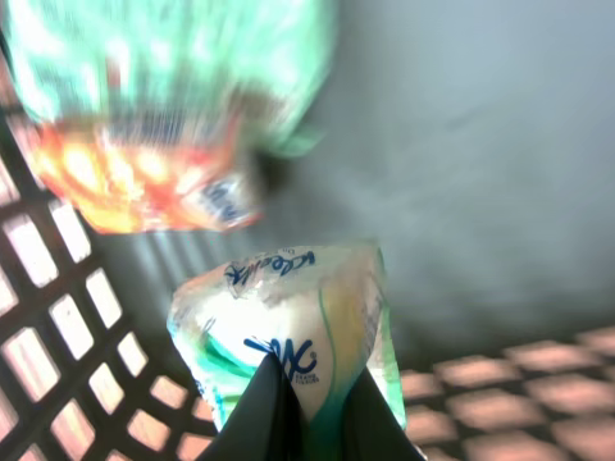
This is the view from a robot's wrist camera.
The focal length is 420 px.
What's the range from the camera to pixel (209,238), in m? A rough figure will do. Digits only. 0.21
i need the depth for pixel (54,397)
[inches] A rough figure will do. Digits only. 6
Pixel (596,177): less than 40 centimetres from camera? yes
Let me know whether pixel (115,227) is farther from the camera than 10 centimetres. yes
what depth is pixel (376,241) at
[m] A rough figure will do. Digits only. 0.21
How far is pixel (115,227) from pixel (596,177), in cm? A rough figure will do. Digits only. 22
